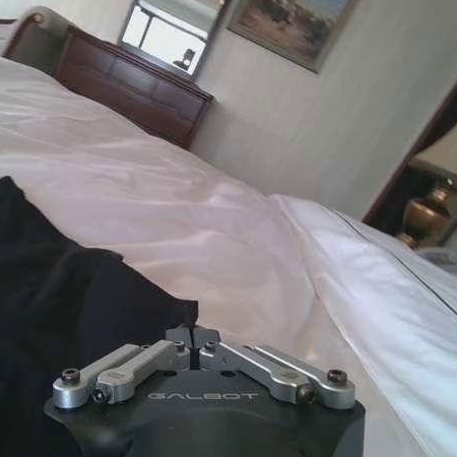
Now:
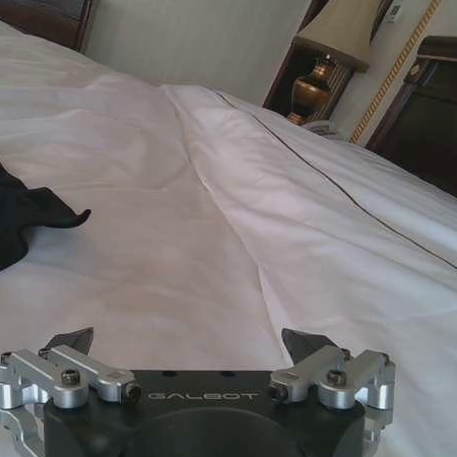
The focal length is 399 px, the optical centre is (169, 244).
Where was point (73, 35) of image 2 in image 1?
[185, 134]
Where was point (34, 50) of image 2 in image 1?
[161, 155]
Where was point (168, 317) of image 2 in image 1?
out of view
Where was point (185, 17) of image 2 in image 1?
[293, 127]
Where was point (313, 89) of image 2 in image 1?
[430, 213]
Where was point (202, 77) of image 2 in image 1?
[303, 183]
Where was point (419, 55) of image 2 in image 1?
out of view
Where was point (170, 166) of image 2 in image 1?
[305, 309]
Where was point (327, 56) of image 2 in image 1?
[449, 181]
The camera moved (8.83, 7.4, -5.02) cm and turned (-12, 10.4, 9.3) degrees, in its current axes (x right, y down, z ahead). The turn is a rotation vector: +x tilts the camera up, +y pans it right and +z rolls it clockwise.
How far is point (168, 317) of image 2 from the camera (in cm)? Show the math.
Match in image 1: out of view, so can't triangulate
Depth ≈ 28.8 cm
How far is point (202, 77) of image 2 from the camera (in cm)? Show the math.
Match in image 1: (303, 183)
Lens distortion: small
Without the rotation = (303, 183) rotated by (12, -10.4, -9.3) degrees = (213, 82)
Parallax in x = 213 - 202 = 11 px
Pixels from centre = 213 - 169 = 44 px
Depth = (focal length · move right - pixels from centre · move ahead) / parallax = (399 · 8.83 - 44 · (-5.02)) / 11 = (3523.17 - (-220.88)) / 11 = 3744.05 / 11 = 340.4 cm
